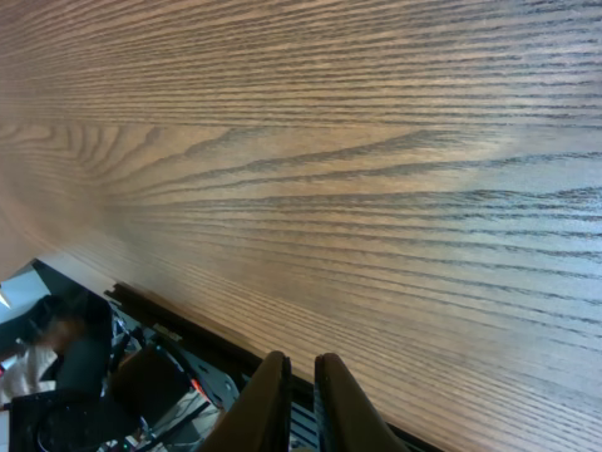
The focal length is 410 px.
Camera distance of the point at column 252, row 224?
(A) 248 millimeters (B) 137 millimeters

A

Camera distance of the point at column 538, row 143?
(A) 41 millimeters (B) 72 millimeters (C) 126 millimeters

C

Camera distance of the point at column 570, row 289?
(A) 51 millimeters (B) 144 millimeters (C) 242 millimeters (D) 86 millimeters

B

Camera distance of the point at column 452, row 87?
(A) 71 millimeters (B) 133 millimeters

B

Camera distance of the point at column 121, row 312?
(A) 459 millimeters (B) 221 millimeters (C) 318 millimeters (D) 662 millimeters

A

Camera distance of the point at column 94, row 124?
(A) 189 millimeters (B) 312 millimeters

B

